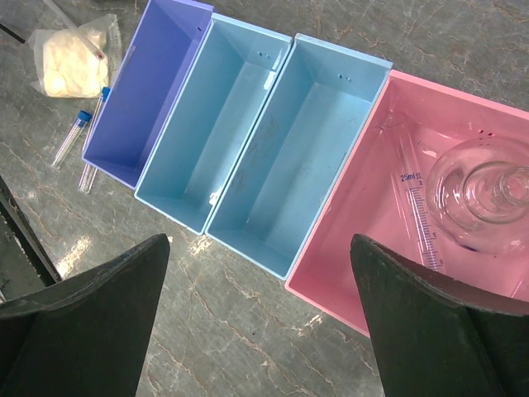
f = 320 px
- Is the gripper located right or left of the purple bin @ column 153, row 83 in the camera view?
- right
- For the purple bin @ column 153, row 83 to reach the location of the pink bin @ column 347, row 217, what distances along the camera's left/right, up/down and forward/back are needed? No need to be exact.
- 19 cm right, 14 cm down and 5 cm back
